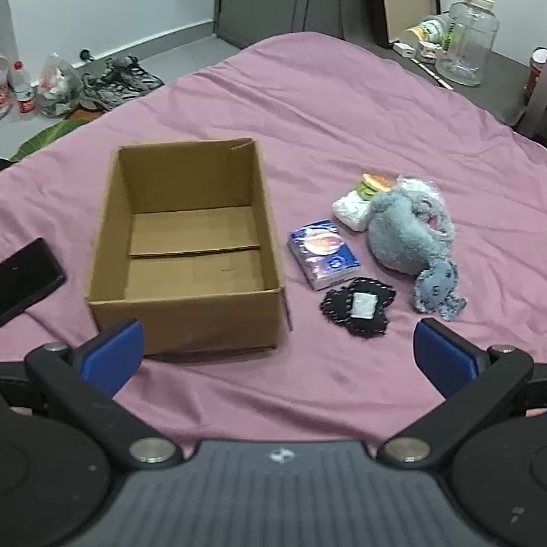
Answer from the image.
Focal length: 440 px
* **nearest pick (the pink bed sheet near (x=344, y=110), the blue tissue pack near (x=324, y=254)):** blue tissue pack
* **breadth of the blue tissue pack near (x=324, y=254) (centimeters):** 5.4
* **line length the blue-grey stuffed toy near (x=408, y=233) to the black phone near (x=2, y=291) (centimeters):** 43.0
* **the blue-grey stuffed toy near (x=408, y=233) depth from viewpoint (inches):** 16.4
